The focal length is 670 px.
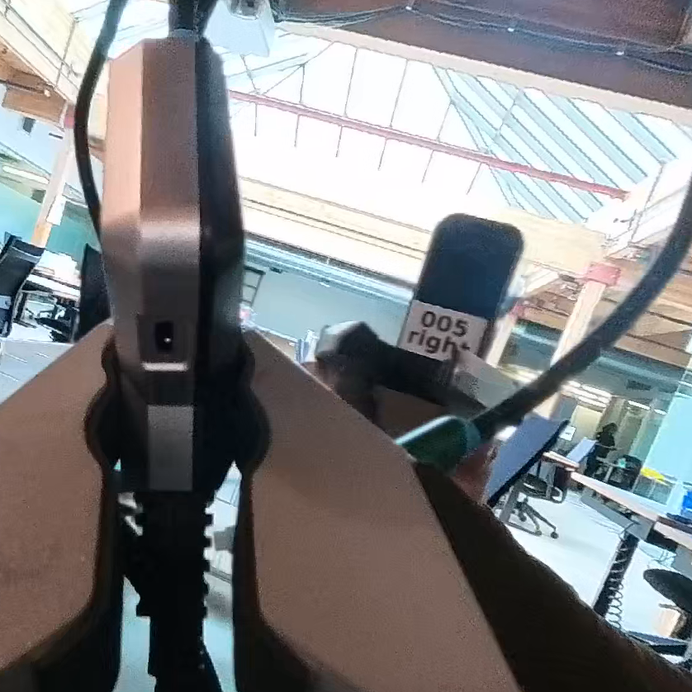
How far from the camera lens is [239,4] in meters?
3.87

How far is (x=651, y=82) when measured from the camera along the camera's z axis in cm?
443.8

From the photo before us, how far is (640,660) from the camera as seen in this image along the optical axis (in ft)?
1.38

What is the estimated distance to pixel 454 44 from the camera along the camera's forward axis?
4.48 metres

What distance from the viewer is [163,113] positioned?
0.09m

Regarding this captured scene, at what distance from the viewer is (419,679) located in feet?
0.22

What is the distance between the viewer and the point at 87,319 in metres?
2.22

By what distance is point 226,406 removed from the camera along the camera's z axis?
110 mm
